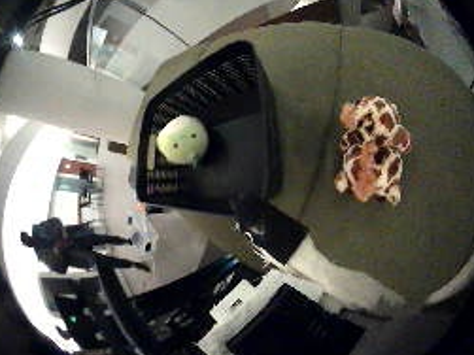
* **the pale green round plush toy seen at (184, 138) width:** 11.8 centimeters
* **distance the black slatted container seen at (225, 91) to the pale green round plush toy seen at (184, 138):** 17.1 centimeters
* **depth order the black slatted container seen at (225, 91) vs the pale green round plush toy seen at (184, 138) - farther:** The black slatted container
